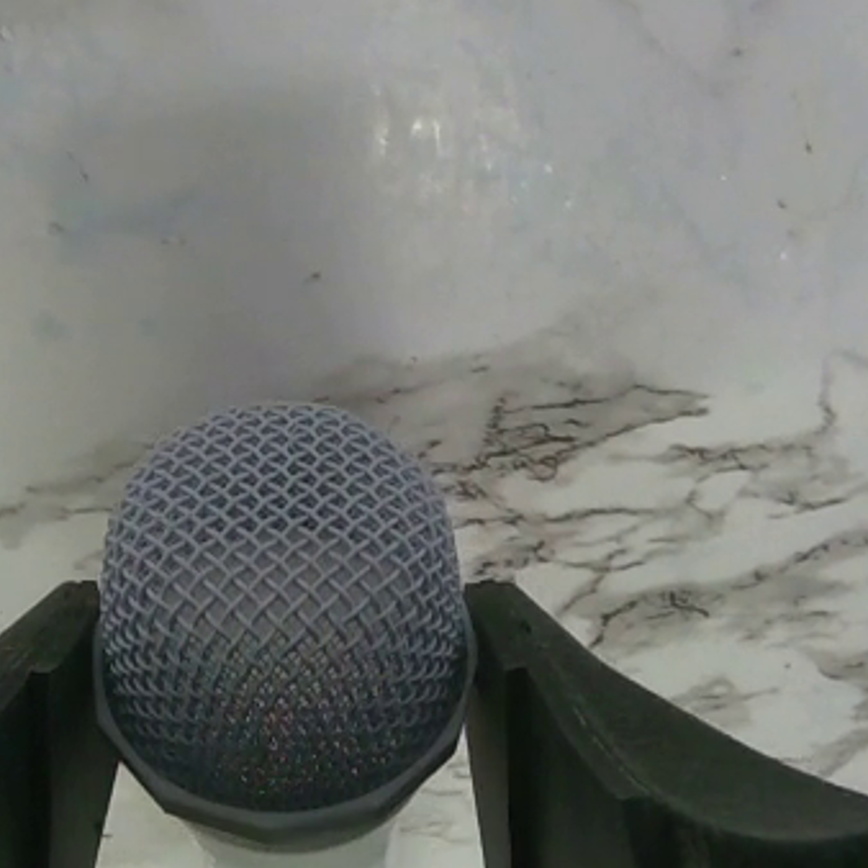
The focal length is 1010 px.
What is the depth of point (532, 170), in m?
0.14
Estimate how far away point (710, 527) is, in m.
0.20
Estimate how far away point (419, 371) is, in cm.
16.2
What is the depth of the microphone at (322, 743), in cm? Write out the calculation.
Real span ≈ 4.2 cm
Opposite edges: (114, 743), (455, 743)
Span in pixels = 455 - 114 = 341 px
Distance from the camera = focal length · real span / span in pixels = 1010 · 4.2 / 341 = 12.4 cm
